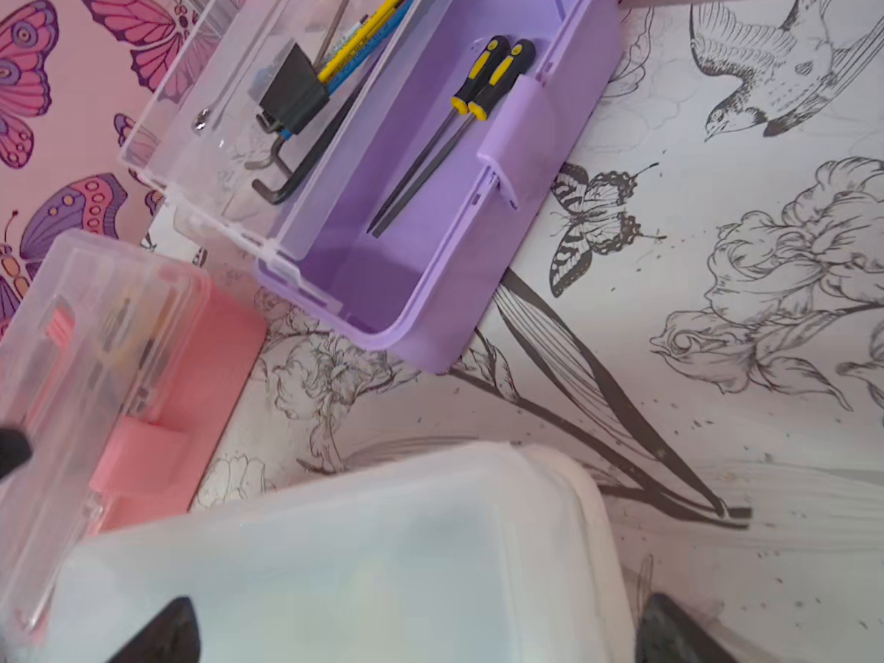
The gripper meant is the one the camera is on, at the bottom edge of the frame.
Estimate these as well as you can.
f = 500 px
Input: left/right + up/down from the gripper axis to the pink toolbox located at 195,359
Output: left by 17.0 centimeters / down by 9.1 centimeters
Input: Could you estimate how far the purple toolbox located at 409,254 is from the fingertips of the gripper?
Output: roughly 31.1 centimeters
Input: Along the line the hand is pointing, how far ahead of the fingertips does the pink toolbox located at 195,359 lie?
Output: roughly 26.8 centimeters
